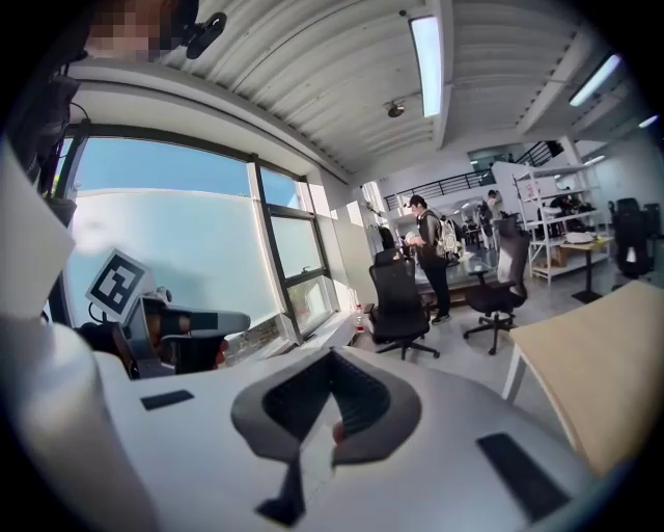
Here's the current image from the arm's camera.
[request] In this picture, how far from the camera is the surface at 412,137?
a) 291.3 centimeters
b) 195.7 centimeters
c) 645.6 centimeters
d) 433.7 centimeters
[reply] b)
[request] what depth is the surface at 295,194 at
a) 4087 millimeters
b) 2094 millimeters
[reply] b)
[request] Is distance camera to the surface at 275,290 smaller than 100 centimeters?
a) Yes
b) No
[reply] b)
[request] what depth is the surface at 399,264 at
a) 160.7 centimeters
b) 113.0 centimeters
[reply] a)
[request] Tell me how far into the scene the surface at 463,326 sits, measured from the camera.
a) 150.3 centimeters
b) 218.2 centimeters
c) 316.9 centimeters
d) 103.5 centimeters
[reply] a)
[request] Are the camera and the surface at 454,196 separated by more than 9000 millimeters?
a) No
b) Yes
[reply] a)
